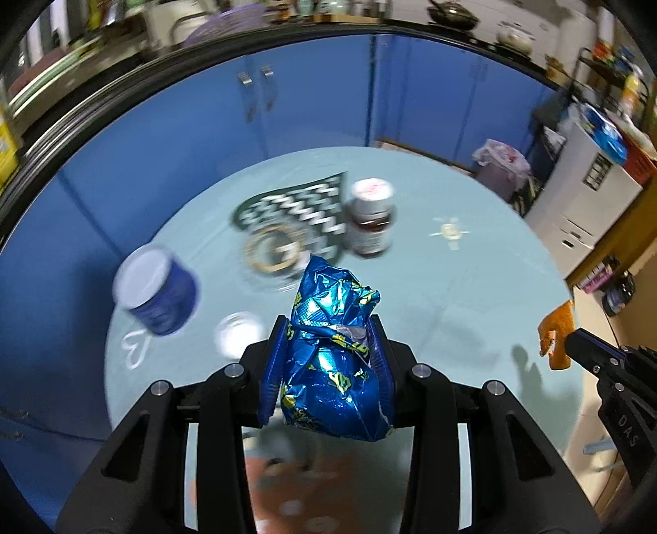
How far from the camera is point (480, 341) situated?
193 mm

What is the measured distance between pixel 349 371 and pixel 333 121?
849mm

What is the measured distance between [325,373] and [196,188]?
1.360ft

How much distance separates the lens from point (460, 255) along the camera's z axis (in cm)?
24.9

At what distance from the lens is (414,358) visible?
0.275ft

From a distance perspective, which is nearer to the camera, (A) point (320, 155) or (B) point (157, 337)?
(B) point (157, 337)

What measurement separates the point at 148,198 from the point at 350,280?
0.351 m

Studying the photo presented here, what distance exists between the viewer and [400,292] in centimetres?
22.6

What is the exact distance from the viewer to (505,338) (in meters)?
0.191

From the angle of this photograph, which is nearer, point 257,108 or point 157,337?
point 157,337

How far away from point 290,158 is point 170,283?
262 millimetres

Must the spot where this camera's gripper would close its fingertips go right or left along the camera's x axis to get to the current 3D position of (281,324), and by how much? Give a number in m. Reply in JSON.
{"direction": "left", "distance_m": 0.020}

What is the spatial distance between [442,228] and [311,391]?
0.814 feet

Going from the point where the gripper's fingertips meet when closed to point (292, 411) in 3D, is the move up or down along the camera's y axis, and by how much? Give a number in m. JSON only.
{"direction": "down", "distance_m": 0.022}

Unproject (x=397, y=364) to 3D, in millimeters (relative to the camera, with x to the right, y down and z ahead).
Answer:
(24, 35, 80)

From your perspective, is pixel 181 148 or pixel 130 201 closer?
pixel 130 201

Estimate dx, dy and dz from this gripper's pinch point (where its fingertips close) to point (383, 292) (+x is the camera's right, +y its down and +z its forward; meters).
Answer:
(0.051, -0.008, 0.097)

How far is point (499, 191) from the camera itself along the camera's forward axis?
3.601 ft

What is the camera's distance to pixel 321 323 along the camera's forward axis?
0.108m

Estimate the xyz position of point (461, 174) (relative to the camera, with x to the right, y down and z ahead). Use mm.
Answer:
(207, -138, 335)

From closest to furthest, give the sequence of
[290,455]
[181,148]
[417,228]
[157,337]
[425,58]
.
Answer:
[290,455] < [157,337] < [417,228] < [181,148] < [425,58]

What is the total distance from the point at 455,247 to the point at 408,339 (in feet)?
0.405

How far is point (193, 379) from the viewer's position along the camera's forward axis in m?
0.182

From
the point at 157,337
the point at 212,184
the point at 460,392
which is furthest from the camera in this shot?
the point at 212,184

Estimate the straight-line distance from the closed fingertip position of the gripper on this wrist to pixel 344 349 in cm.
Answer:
3.4

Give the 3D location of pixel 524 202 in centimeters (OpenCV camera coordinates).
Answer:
(109.7, -33.8, 106.0)

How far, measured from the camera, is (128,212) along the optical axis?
27.5cm
